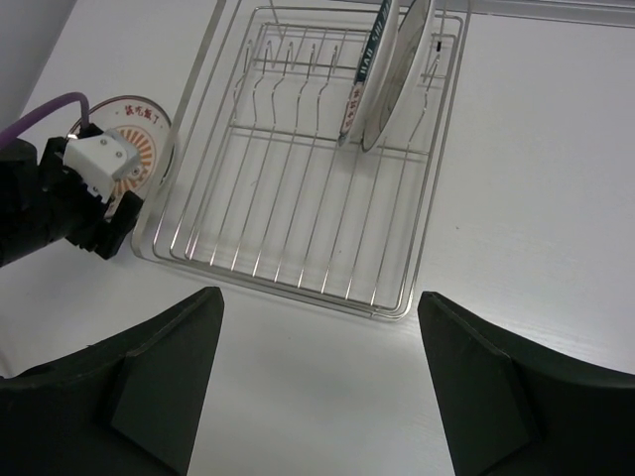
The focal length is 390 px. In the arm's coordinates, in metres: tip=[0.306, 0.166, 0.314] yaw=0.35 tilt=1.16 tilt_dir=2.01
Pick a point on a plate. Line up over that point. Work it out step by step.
Plate: at (409, 59)
Going straight down, the gripper lands at: (382, 340)
Offset right in the image: about 0.051 m
Offset up in the image: about 0.242 m
Image right, in the arm's axes = (cos(yaw), sin(yaw)) = (cos(0.35), sin(0.35)) = (0.939, 0.343)
Image up, in the arm's axes = (-sin(yaw), cos(yaw)) = (-0.343, 0.939)
Move = offset right * image right + offset up * image up = 0.051 * (0.939, 0.343) + 0.242 * (-0.343, 0.939) = (-0.035, 0.245) m
New position = tip + move = (0.306, 0.166) + (-0.035, 0.245) = (0.271, 0.411) m
Distance to move = sqrt((-0.035)^2 + 0.245^2) = 0.247 m
Lined up to begin with (within 0.02 m)? 0.247 >= 0.02, so no
